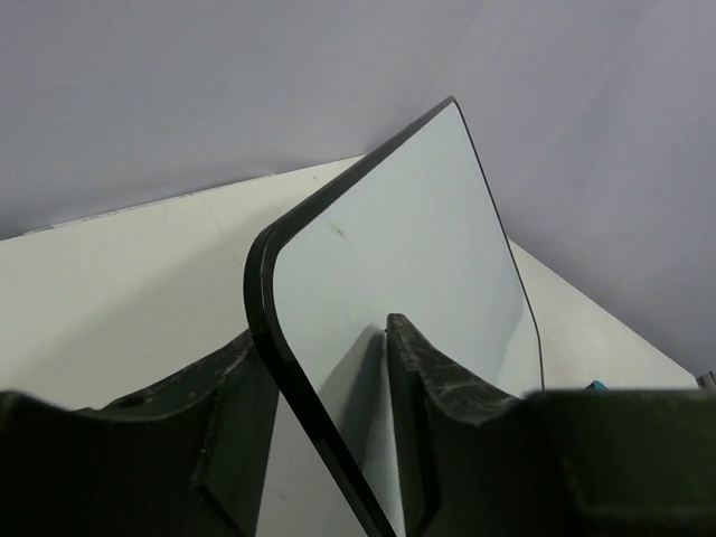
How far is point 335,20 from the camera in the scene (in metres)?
0.459

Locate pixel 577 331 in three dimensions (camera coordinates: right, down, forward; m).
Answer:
(0.354, 0.092, 0.676)

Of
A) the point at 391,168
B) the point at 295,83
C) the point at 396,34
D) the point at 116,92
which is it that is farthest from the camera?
the point at 396,34

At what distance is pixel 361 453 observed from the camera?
0.410 feet

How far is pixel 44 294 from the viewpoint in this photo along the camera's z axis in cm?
28.5

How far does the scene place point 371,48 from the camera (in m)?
0.566

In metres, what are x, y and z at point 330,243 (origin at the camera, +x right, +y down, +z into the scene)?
(-0.006, -0.009, 0.142)

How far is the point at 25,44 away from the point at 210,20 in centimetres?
13.4

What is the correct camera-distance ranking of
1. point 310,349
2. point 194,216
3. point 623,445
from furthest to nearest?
point 194,216
point 310,349
point 623,445

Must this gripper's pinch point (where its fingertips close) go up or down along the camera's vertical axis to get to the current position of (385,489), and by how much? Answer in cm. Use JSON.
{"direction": "down", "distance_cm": 4.8}

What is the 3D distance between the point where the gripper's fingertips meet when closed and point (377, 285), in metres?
0.025

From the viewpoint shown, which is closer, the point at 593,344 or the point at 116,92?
the point at 116,92

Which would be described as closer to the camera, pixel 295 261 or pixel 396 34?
pixel 295 261

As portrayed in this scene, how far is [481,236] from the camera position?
348mm

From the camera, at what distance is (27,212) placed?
12.34 inches

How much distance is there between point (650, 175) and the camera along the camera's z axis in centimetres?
74.8

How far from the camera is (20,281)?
284mm

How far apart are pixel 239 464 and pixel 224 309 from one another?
287mm

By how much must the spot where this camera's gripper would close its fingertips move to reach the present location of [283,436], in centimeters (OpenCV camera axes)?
(-3.9, 9.4, 14.6)

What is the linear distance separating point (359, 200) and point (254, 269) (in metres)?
0.072

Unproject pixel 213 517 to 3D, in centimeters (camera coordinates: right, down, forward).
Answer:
(-2.2, 4.0, 7.1)

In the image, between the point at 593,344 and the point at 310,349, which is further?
the point at 593,344

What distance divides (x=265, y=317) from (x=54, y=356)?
0.223m

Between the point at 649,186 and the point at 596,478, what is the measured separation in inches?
35.28

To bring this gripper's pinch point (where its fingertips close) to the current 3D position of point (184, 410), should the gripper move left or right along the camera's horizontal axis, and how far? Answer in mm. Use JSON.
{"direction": "left", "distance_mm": 20}

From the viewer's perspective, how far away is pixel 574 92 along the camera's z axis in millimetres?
758

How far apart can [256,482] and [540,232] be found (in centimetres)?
86.8
